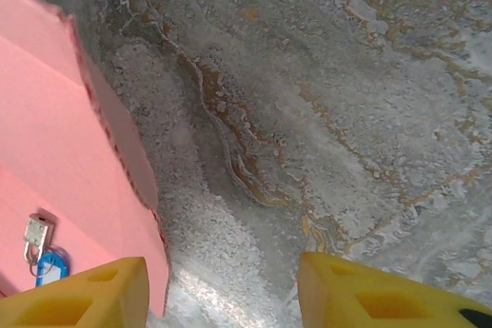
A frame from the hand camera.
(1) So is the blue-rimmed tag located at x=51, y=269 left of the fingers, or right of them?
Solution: Confirmed: left.
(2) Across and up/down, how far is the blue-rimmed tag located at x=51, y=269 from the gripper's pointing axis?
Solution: The gripper should go 0.11 meters to the left and 0.11 meters down.
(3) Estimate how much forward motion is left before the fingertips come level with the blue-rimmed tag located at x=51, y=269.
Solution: The blue-rimmed tag located at x=51, y=269: 0.11 meters.
